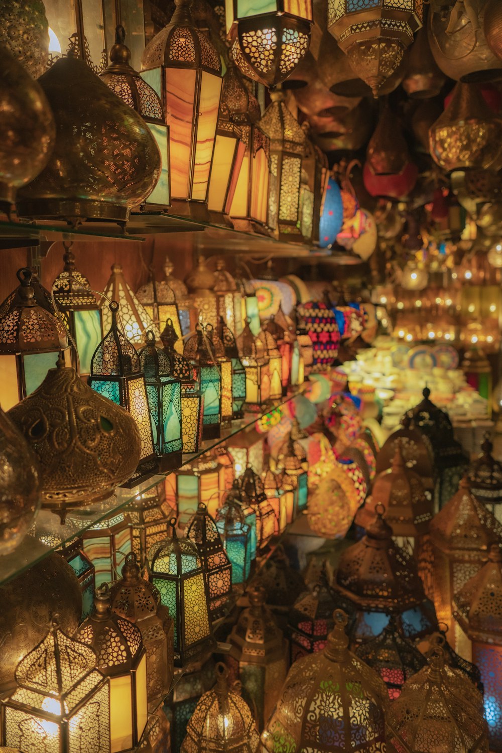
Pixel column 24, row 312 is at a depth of 1470 mm.
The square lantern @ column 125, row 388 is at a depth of 1587 mm.
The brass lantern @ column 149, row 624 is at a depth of 1681 mm.
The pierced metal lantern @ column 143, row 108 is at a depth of 1584 mm.
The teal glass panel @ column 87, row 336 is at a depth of 1724 mm.
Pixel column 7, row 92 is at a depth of 1140 mm.
